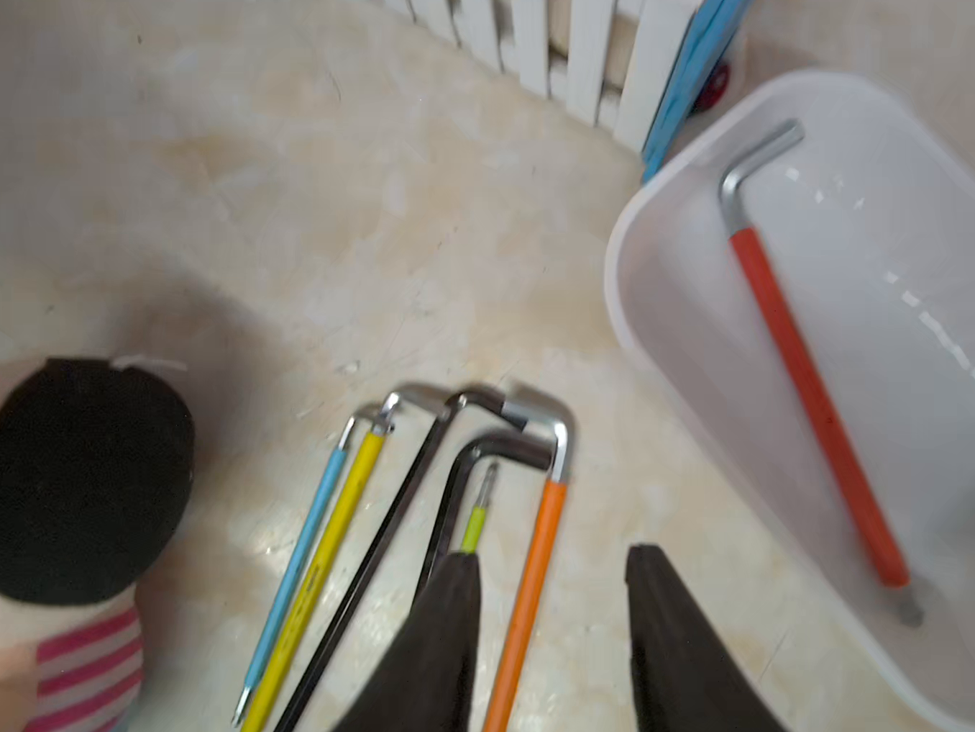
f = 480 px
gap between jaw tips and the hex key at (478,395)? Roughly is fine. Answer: 0.16m
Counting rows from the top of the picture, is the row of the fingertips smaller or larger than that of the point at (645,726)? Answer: smaller
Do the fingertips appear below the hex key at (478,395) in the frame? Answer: yes
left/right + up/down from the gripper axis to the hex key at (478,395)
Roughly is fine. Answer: left: 0.04m / down: 0.06m
